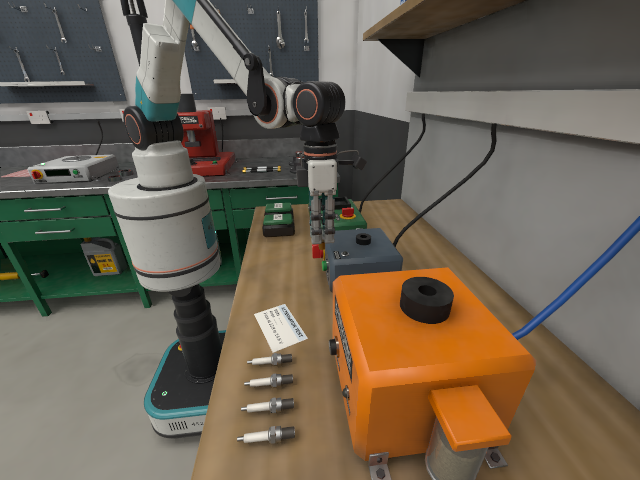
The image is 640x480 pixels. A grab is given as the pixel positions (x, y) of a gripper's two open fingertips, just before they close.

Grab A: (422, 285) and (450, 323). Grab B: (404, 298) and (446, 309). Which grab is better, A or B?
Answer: A

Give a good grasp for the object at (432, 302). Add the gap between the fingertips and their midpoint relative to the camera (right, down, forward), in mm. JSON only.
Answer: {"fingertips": [[393, 296], [458, 311]], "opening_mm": 90, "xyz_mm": [152, 92, 424]}

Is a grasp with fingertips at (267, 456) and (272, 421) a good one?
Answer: Yes

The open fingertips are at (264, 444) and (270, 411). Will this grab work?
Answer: No

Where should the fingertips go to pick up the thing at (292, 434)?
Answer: [[264, 454], [267, 424]]

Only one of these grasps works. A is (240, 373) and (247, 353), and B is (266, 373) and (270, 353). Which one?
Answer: B

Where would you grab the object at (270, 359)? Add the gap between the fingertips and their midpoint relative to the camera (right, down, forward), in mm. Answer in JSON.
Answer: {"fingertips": [[266, 354], [278, 374]], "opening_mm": 54, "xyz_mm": [-89, 230, 542]}

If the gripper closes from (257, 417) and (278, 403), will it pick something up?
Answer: No

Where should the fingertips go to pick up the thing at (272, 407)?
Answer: [[264, 424], [270, 396]]

